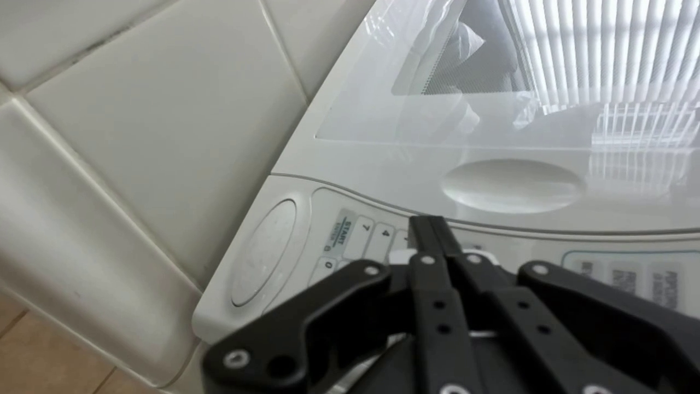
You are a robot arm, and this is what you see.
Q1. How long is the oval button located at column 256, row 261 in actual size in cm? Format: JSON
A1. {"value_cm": 6.0}

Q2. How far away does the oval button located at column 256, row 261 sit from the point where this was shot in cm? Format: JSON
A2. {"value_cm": 21.4}

